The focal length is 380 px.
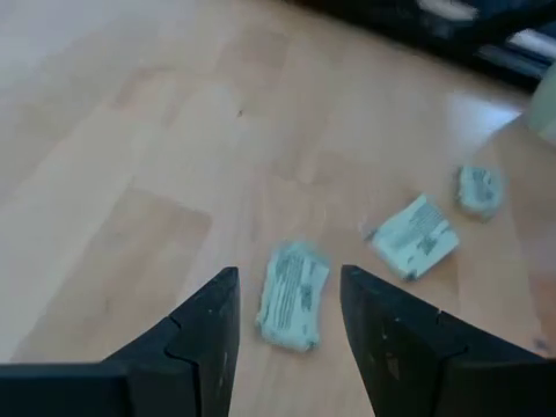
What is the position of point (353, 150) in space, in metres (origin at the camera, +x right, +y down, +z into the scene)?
(0.052, -0.041, 0.265)

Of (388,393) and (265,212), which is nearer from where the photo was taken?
(388,393)

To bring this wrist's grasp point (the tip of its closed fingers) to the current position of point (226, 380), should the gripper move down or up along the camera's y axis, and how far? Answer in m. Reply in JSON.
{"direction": "down", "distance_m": 0.018}

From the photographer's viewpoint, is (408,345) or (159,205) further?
(159,205)

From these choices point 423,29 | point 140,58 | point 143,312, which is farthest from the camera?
point 423,29

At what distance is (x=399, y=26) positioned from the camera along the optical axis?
383 mm

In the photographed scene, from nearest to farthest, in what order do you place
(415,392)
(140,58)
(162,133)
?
1. (415,392)
2. (162,133)
3. (140,58)

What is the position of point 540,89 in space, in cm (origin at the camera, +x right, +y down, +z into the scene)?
(22.9, -10.4, 34.2)

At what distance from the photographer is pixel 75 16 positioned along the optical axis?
0.276 meters

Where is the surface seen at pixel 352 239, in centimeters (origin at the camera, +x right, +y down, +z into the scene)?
(4.2, 1.7, 21.4)

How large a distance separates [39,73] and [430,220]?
25.9 cm

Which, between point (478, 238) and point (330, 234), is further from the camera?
point (478, 238)

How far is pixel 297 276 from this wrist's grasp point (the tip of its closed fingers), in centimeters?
7.6

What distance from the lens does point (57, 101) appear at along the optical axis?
0.217 metres

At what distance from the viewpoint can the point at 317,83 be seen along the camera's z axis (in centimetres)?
30.6

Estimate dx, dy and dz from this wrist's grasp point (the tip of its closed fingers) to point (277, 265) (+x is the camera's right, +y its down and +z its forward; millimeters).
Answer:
(-3, 8, 77)

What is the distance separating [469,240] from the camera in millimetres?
240

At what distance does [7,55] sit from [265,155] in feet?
0.590

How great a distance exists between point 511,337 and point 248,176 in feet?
0.542

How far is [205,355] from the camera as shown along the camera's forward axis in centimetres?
6.2

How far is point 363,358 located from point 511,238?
0.680 feet

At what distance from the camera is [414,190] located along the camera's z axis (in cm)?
25.5

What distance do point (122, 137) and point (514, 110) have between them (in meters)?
0.355

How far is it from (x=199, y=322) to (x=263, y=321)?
10.0cm

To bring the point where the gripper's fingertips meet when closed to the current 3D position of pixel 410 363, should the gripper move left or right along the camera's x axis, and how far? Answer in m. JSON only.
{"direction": "right", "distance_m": 0.021}

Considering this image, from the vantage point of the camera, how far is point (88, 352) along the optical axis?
0.141 m

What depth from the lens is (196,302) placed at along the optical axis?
0.262ft
